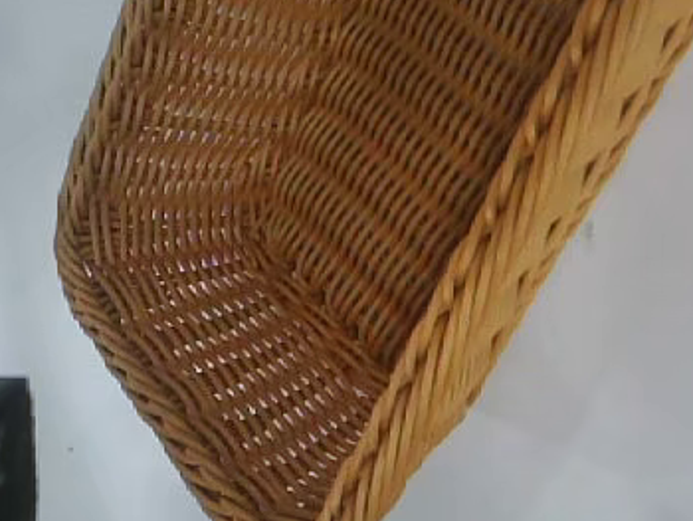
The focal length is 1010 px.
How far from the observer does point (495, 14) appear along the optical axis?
1.108ft

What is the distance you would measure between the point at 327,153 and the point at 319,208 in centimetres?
2.2

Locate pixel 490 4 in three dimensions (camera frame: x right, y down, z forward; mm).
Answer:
(49, -87, 339)

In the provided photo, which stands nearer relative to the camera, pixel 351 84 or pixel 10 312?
pixel 351 84

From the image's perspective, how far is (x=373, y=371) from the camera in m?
0.376

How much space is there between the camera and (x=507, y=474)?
342 millimetres

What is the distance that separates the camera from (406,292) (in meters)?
0.366

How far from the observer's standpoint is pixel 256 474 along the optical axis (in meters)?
0.331

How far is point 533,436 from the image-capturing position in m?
0.335

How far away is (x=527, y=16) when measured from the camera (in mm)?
329

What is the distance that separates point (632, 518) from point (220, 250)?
187 millimetres

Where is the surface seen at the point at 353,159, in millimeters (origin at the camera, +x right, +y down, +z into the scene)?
(3, -38, 383)

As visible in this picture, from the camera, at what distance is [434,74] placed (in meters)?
0.356

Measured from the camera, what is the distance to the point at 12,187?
577 millimetres

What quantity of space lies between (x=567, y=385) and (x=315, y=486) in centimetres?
8.6

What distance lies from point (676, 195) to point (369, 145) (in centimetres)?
12.2

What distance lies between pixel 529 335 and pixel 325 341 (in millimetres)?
84

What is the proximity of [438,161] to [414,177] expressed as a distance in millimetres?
12

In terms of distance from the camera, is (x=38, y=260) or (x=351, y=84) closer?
(x=351, y=84)

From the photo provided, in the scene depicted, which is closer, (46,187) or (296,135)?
(296,135)

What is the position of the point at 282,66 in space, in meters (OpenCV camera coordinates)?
(-0.025, -0.075, 0.390)
